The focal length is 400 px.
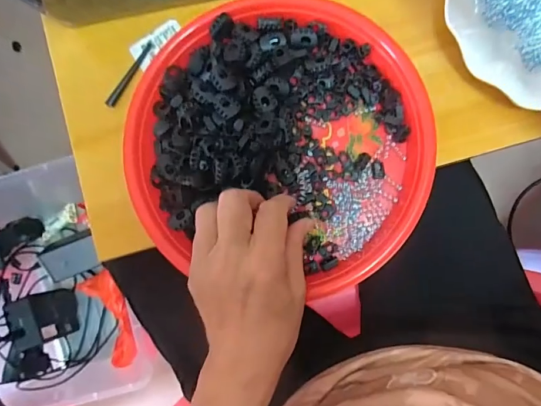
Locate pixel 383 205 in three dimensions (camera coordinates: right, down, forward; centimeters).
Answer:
(9.4, 0.2, 32.0)

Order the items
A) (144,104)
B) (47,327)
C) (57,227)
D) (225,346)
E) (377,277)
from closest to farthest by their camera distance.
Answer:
(225,346)
(144,104)
(377,277)
(47,327)
(57,227)

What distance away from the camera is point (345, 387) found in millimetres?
327

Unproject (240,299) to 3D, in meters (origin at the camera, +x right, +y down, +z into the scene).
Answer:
(-0.018, 0.062, 0.254)

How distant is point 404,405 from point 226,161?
0.221 m

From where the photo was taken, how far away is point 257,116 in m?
0.320

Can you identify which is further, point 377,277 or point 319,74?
point 377,277

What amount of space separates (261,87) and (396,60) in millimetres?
110

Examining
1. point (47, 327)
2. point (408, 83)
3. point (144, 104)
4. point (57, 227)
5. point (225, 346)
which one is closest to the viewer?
point (225, 346)

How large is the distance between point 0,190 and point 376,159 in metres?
0.638

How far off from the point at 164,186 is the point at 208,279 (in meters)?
0.110

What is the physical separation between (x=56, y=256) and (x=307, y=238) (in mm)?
448

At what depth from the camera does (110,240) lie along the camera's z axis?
14.07 inches

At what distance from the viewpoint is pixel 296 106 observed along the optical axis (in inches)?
13.21

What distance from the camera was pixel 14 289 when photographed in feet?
2.267

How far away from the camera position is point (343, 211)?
323 millimetres

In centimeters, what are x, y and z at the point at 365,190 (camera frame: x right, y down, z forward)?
(7.8, -1.1, 32.2)

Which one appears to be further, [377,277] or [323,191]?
[377,277]

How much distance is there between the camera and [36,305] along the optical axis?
1.997 feet

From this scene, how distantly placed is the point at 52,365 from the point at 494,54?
73.5cm

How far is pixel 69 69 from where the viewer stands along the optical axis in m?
0.378

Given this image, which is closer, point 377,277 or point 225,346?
point 225,346

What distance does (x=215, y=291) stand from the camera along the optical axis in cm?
26.0
